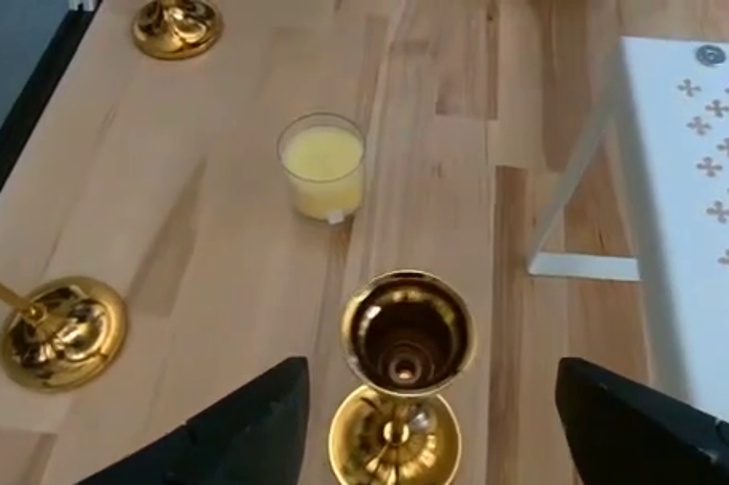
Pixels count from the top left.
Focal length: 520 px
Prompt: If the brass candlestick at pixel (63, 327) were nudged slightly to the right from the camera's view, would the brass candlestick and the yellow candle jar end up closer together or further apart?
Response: closer together

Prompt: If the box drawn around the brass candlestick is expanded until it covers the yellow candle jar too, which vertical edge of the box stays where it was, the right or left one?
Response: left

